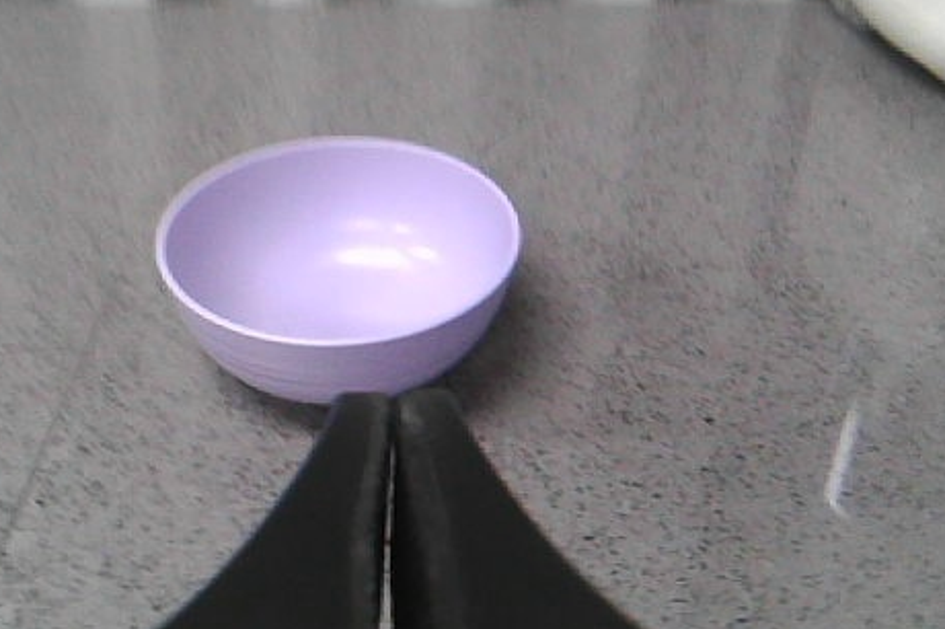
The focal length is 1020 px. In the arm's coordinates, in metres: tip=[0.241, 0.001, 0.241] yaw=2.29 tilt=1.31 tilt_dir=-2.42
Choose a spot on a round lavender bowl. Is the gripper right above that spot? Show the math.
Round lavender bowl: pixel (335, 266)
Where the gripper would land: below the image
Offset right in the image ≈ -0.025 m
Offset up in the image ≈ 0.252 m
Image right, in the arm's axes = (cos(yaw), sin(yaw)) = (cos(2.29), sin(2.29)) = (-0.659, 0.752)
Image up, in the arm's axes = (-sin(yaw), cos(yaw)) = (-0.752, -0.659)
Move = offset right × image right + offset up × image up = -0.025 × (-0.659, 0.752) + 0.252 × (-0.752, -0.659) = (-0.173, -0.185) m
Target = tip + move = (0.241, 0.001) + (-0.173, -0.185) = (0.068, -0.184) m
Distance to move = √((-0.173)² + (-0.185)²) = 0.253 m
Lined up (within 0.02 m)? 0.253 ≥ 0.02, so no
